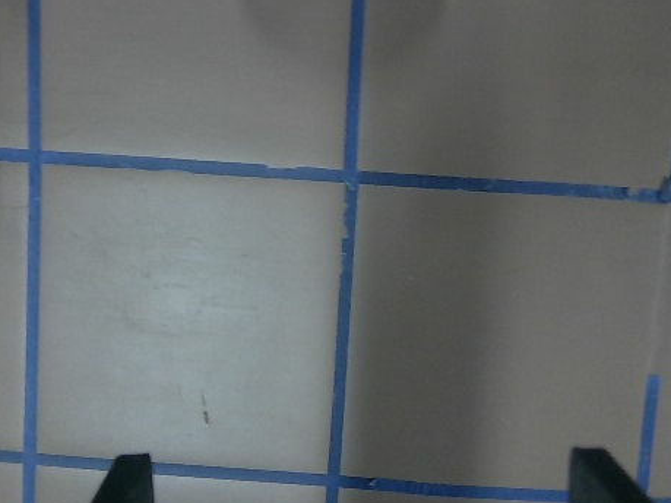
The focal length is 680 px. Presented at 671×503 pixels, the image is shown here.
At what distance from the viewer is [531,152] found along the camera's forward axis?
0.510 m

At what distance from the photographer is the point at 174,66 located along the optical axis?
0.495 metres

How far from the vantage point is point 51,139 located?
0.500 metres

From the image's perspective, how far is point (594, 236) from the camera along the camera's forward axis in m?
0.520

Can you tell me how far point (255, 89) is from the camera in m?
0.499

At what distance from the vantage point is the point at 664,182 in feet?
1.690

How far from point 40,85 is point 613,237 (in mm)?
445

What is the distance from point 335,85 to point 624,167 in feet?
0.734

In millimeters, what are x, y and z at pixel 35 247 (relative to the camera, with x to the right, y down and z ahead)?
(-230, -3, 512)

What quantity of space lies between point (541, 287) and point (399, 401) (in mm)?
139

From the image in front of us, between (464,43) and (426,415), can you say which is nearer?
(464,43)

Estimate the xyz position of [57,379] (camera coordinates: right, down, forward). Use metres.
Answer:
(-0.218, 0.100, 0.527)

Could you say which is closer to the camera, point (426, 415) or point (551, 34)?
point (551, 34)

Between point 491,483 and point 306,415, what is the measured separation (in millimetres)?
155

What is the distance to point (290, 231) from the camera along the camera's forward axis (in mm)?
515

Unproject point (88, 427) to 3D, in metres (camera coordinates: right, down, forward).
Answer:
(-0.195, 0.139, 0.533)

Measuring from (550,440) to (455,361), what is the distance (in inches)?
3.84

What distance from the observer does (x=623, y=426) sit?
542 mm

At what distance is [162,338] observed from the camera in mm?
524

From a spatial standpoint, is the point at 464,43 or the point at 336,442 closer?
the point at 464,43

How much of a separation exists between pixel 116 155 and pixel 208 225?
8.7 cm
